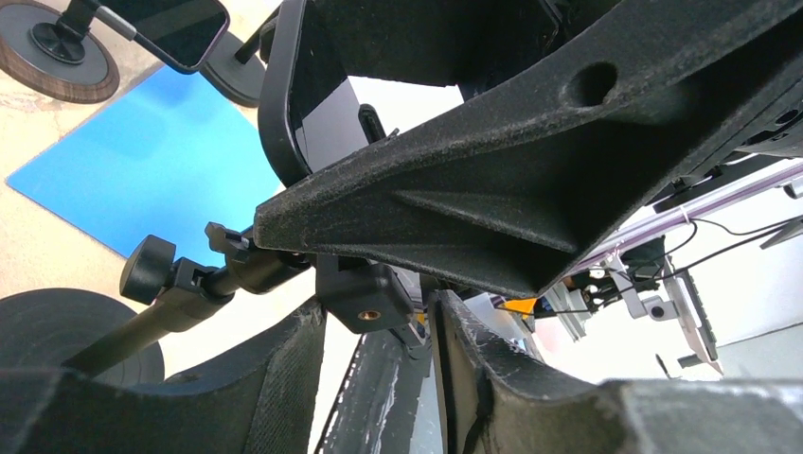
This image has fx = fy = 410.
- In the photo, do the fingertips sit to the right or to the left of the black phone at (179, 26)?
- right
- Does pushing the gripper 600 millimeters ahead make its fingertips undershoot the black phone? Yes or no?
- no
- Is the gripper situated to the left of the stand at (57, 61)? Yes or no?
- no
